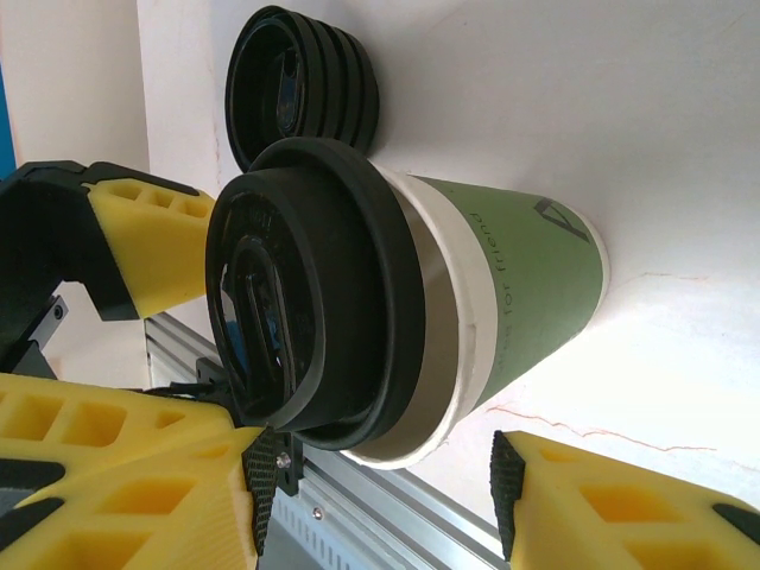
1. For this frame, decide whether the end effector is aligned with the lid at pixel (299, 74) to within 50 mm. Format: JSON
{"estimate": false}
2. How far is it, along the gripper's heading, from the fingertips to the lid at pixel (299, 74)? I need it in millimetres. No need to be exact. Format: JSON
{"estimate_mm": 179}
